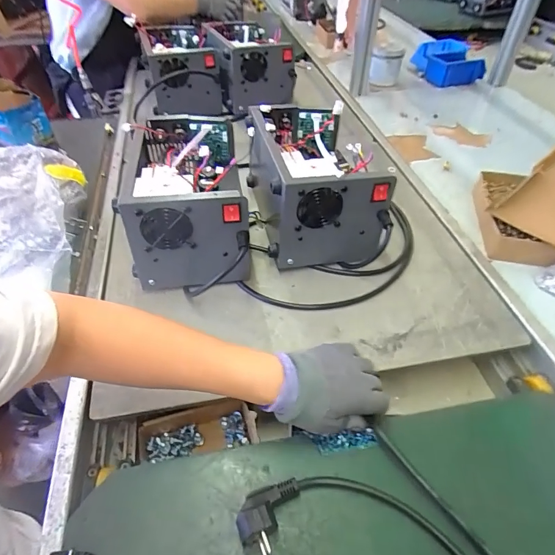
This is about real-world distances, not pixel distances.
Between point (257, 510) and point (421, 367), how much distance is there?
0.331 m

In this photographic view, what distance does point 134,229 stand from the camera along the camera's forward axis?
533 millimetres

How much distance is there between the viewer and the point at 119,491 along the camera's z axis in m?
0.417

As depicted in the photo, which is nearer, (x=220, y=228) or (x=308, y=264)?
(x=220, y=228)

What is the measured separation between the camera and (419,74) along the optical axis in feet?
4.162

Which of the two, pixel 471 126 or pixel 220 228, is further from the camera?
pixel 471 126

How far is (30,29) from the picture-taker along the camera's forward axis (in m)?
1.468

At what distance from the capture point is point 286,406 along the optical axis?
41.1 centimetres

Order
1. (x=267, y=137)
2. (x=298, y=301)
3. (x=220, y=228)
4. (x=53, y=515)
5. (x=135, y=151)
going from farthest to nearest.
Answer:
(x=135, y=151), (x=267, y=137), (x=298, y=301), (x=220, y=228), (x=53, y=515)

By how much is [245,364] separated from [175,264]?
236mm

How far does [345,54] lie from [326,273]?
110.0cm

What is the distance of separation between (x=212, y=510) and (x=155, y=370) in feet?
0.508

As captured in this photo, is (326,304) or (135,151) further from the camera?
(135,151)

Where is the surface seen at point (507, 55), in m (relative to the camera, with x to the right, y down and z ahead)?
(0.741, -0.715, 1.261)

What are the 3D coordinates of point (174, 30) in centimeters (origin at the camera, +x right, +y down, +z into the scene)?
(-28.8, -69.5, 108.3)

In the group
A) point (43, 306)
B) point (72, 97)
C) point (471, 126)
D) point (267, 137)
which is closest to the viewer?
point (43, 306)

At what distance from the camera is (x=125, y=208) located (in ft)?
1.669

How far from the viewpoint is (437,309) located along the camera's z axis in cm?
60.1

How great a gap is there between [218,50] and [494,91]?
84.0 centimetres

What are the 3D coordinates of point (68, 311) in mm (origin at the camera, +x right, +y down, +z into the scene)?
(-198, 32, 369)

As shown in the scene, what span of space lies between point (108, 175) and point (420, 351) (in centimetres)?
71.3

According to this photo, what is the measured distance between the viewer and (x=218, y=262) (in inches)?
23.37

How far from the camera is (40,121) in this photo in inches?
35.04
